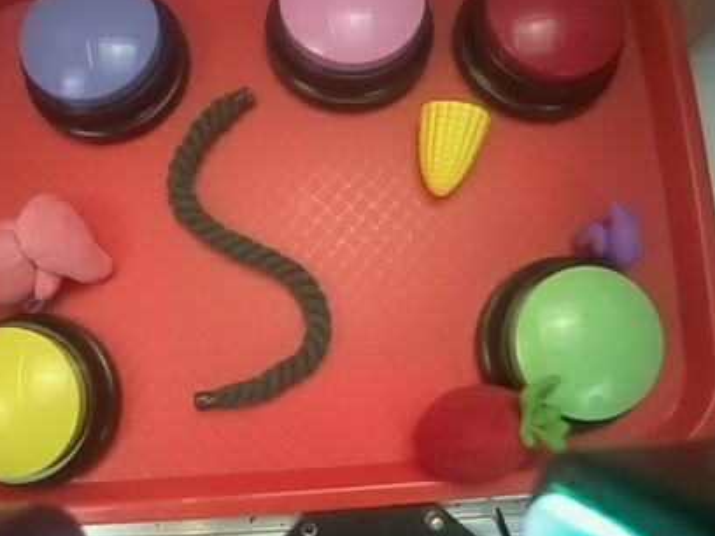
[request] Give the depth of the red tray located at (x=318, y=435) relative to the camera. Answer in centimeters. Round it.
[reply] 28 centimeters
[request] How far does the camera sit from the red button (centimeters)? Round it.
[reply] 29 centimeters
[request] depth of the surface at (x=97, y=498)
Answer in centimeters. Round it.
[reply] 26 centimeters
